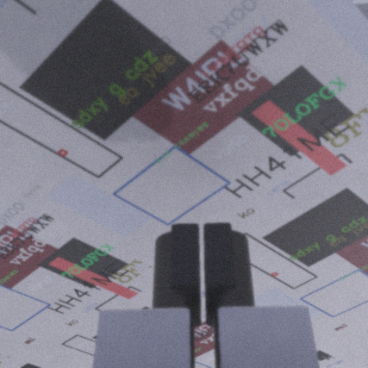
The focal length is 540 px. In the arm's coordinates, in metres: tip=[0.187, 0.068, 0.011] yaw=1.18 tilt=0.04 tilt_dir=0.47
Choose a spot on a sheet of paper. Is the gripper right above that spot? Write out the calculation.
Sheet of paper: pixel (136, 127)
Spot straight below the gripper: (197, 191)
Error right in the picture ~ -0.015 m
Error up in the picture ~ 0.026 m
Picture right, in the arm's axes = (cos(yaw), sin(yaw)) = (cos(1.18), sin(1.18)) = (0.381, 0.925)
Picture up, in the arm's axes = (-sin(yaw), cos(yaw)) = (-0.925, 0.381)
Move = error right * picture right + error up * picture up = -0.015 * (0.381, 0.925) + 0.026 * (-0.925, 0.381) = (-0.030, -0.004) m
Target = tip + move = (0.187, 0.068) + (-0.030, -0.004) = (0.157, 0.064) m
Length of the move = sqrt((-0.030)**2 + (-0.004)**2) = 0.030 m
Lined up (within 0.02 m)? 0.030 >= 0.02, so no
